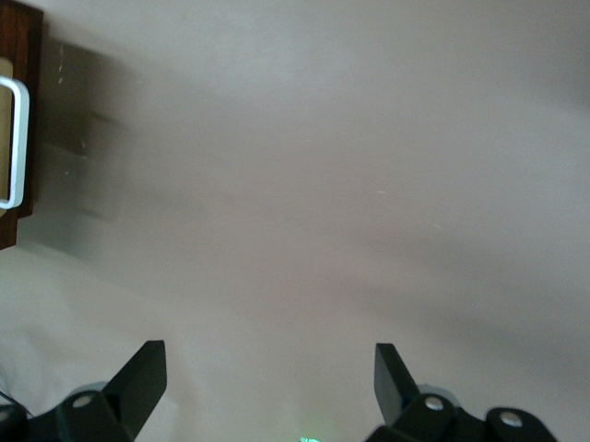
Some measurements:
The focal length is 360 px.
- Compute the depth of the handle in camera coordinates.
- 44.3 cm
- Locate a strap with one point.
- no strap visible
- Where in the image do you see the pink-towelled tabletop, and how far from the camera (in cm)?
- not in view
